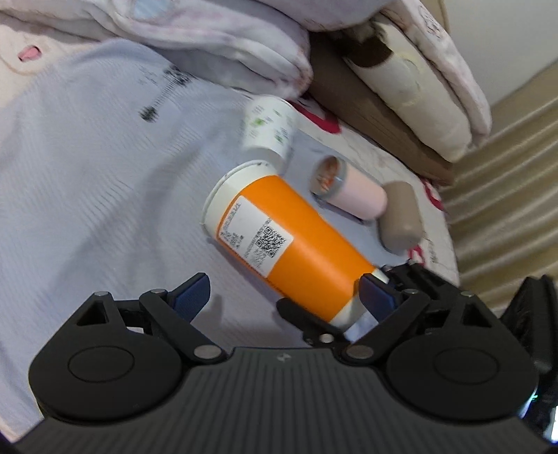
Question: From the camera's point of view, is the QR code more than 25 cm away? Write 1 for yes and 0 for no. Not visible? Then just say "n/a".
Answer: 0.

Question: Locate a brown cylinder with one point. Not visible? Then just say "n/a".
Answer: <399, 217>

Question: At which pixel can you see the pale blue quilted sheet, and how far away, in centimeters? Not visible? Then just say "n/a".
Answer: <87, 168>, 18.1 cm

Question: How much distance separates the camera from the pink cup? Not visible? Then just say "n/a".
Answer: 33.5 cm.

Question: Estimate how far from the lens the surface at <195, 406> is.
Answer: 3.9 cm.

